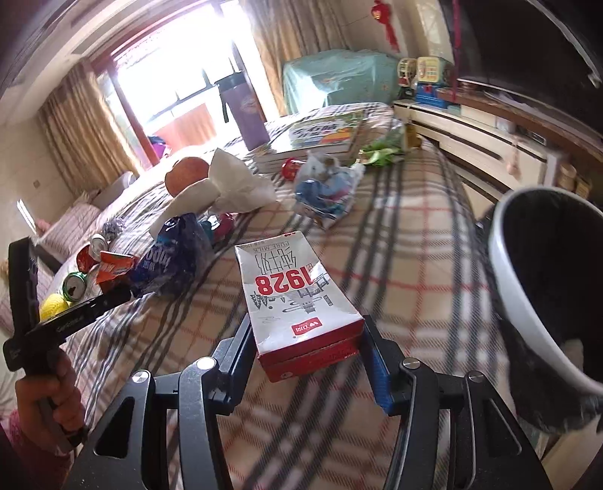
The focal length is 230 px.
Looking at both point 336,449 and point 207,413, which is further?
point 336,449

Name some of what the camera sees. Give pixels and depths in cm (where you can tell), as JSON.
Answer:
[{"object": "blue snack bag", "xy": [173, 260], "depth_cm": 18.2}, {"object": "black liner", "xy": [556, 282]}]

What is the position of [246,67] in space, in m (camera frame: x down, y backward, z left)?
(-1.903, -1.889, 0.585)

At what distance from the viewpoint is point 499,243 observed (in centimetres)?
10.9

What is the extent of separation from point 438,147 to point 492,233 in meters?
1.390

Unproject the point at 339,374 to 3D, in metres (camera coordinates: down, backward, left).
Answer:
(0.072, -0.114, -0.021)

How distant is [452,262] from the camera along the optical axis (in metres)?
0.136

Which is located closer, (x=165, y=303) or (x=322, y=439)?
(x=322, y=439)

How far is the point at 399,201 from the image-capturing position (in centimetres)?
20.2

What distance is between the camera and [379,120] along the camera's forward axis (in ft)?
1.302

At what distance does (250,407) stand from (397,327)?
0.103 meters

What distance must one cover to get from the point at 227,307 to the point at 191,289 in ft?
0.175

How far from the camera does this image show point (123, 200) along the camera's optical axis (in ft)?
4.898

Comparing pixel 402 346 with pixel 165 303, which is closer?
pixel 402 346

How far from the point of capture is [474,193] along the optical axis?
887 mm

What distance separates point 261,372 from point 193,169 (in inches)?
14.71

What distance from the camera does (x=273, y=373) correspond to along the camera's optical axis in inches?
3.45

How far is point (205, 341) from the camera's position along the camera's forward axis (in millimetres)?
159
